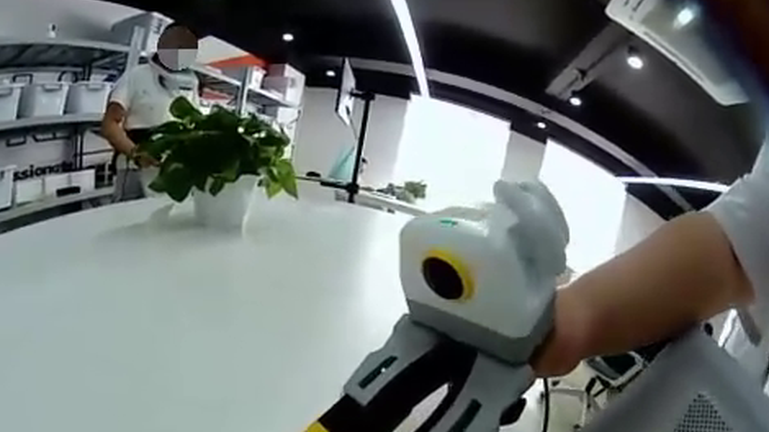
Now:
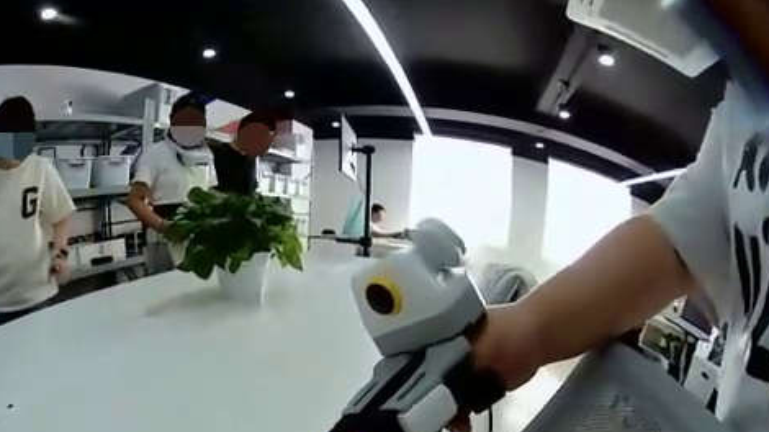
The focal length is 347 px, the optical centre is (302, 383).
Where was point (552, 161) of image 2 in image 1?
[550, 142]
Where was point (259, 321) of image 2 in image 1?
[240, 253]
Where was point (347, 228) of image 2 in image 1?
[334, 172]
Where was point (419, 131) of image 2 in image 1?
[417, 92]
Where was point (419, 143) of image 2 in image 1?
[415, 103]
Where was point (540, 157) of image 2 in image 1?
[539, 137]
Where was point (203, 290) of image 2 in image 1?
[176, 215]
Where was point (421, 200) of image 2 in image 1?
[408, 159]
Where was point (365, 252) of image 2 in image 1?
[350, 199]
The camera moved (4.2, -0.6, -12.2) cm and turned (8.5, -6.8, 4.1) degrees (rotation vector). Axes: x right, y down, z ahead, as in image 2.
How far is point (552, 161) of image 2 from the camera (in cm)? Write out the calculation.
Match in image 1: (550, 142)
Lens distortion: too large to triangulate
Estimated depth ~ 326.2 cm
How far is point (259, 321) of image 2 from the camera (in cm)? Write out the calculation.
Match in image 1: (240, 253)
Lens distortion: too large to triangulate
Estimated depth ~ 72.1 cm
